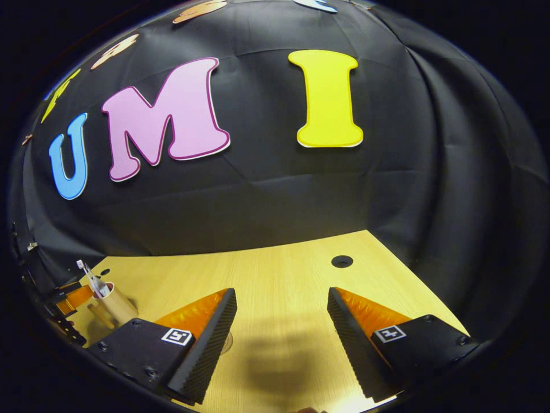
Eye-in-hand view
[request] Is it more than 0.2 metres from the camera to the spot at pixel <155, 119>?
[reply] Yep
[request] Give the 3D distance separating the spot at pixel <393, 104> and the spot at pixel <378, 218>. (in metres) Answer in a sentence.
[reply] The Euclidean distance from the spot at pixel <393, 104> to the spot at pixel <378, 218> measures 0.377 metres.
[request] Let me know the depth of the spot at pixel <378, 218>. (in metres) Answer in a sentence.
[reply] Along the camera's viewing axis, the spot at pixel <378, 218> is 0.483 metres out.
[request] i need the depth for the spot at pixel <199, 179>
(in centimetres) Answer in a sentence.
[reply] The spot at pixel <199, 179> is at a depth of 41.8 centimetres.
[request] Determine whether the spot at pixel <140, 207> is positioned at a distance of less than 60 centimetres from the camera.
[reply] Yep
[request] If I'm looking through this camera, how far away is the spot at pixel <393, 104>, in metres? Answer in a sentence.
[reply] The range from the camera to the spot at pixel <393, 104> is 0.339 metres.
